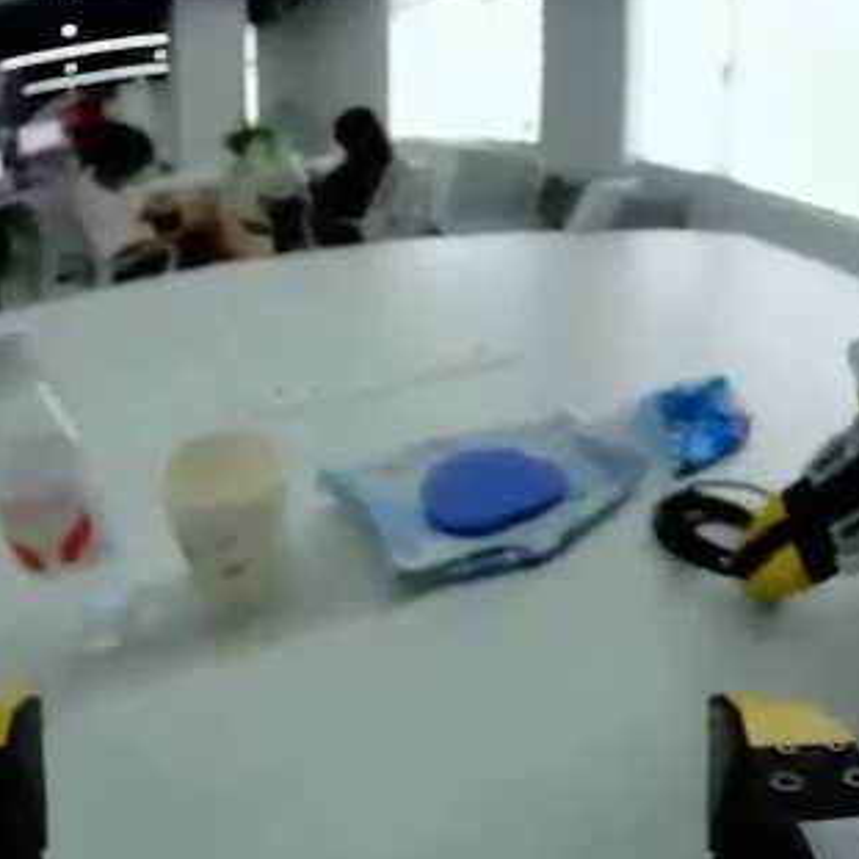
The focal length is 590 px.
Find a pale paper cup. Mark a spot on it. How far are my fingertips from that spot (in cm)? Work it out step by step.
Where the fingertips would meet: at (360, 680), depth ≈ 12.4 cm
Pale paper cup: at (222, 476), depth ≈ 29.9 cm
Ahead = object depth − fingertip depth = 29.9 − 12.4 = 17.5 cm
Right of the fingertips ≈ -7.5 cm
Down from the fingertips ≈ -3.9 cm
Total distance = √(ahead² + right² + down²) = √(17.5² + (-7.5)² + (-3.9)²) = 19.4 cm
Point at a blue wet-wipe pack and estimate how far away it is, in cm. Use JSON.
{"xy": [473, 504], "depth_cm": 37.3}
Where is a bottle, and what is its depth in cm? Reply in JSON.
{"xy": [26, 440], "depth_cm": 21.8}
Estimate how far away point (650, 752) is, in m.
0.22
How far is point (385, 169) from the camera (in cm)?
243.1
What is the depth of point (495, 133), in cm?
326.4
